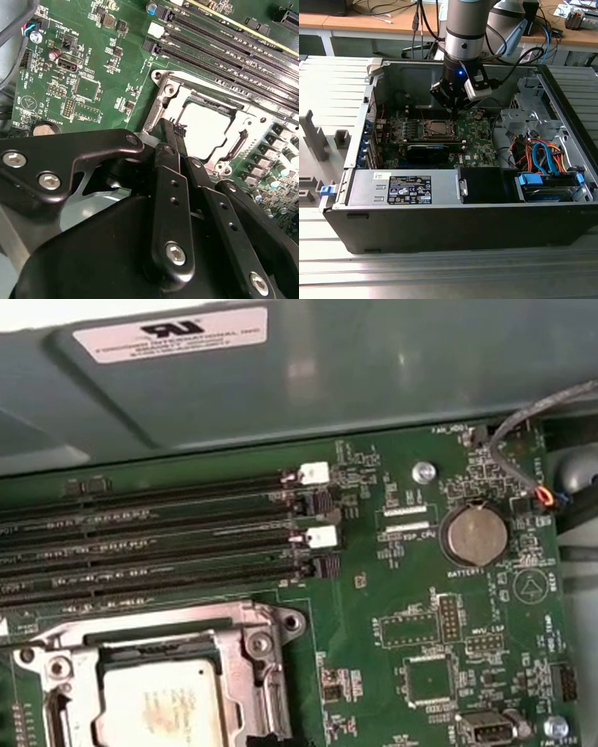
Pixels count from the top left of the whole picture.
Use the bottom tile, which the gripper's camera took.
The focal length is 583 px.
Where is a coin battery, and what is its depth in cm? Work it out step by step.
Location: (477, 535)
Opposite edges: (446, 552), (505, 516)
Apparent size = sqrt((505 - 446)^2 + (552 - 516)^2) = 69 px
True size: about 2.3 cm
Distance = focal length * true size / apparent size = 583 * 2.3 / 69 = 19.4 cm
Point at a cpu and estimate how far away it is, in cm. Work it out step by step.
Location: (164, 723)
Opposite edges: (95, 733), (222, 717)
Apparent size = sqrt((222 - 95)^2 + (733 - 717)^2) = 128 px
True size: about 4.4 cm
Distance = focal length * true size / apparent size = 583 * 4.4 / 128 = 20.0 cm
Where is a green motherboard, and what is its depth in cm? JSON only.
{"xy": [393, 546], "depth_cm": 20.4}
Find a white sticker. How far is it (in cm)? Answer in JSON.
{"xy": [169, 333], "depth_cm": 9.3}
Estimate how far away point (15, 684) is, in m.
0.205
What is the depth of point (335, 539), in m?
0.185
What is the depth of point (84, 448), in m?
0.177
